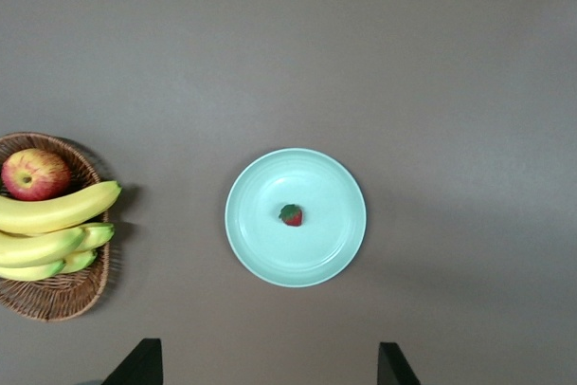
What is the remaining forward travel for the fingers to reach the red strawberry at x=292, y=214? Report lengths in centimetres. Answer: 35.3 centimetres.
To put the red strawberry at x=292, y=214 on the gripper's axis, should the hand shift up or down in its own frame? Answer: Up.
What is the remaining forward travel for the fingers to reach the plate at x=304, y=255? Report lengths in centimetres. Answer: 37.9 centimetres.
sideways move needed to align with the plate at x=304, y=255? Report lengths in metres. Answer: 0.025 metres right.
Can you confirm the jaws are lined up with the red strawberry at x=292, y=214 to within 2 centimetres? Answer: No.
